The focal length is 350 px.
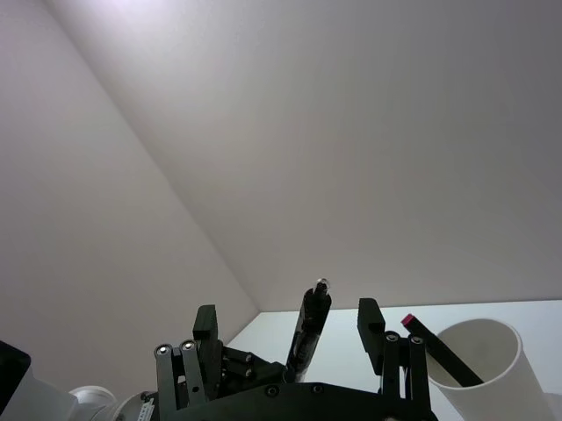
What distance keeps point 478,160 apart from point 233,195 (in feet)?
1.716

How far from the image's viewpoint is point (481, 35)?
35.9cm

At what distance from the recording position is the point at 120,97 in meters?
0.895

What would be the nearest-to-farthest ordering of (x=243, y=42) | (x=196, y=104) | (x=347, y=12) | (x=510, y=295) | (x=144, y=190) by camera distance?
(x=347, y=12), (x=510, y=295), (x=243, y=42), (x=196, y=104), (x=144, y=190)

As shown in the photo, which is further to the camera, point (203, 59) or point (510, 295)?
point (203, 59)

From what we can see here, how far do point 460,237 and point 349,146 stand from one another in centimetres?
21.2

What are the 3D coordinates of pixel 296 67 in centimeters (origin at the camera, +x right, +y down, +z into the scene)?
(2.6, -21.9, 52.8)

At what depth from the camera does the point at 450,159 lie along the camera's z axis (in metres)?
0.451

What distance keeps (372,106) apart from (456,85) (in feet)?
0.367

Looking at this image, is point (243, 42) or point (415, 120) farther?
point (243, 42)

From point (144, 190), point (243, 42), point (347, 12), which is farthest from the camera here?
point (144, 190)

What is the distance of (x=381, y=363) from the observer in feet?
0.489

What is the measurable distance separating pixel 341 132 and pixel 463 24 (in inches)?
8.48

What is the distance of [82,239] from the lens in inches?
29.36

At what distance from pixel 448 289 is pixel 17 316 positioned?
2.532 ft

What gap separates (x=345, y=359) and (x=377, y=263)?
18.1 centimetres

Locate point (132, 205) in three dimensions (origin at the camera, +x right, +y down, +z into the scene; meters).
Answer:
(-0.359, -0.013, 0.840)

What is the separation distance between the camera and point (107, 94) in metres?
0.868

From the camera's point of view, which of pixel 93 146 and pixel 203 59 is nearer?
pixel 203 59

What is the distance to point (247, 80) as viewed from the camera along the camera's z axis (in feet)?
1.958

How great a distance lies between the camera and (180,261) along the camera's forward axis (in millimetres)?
889

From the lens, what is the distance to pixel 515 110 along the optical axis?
37.5 centimetres

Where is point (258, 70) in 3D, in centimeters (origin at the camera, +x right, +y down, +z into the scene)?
(-3.5, -23.3, 57.3)
